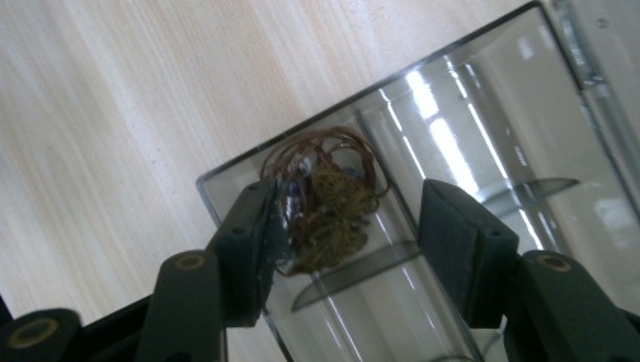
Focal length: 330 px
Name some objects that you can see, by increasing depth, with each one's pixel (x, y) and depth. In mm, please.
1. brown beaded jewelry: [323, 205], 132 mm
2. clear plastic organizer tray: [500, 115], 146 mm

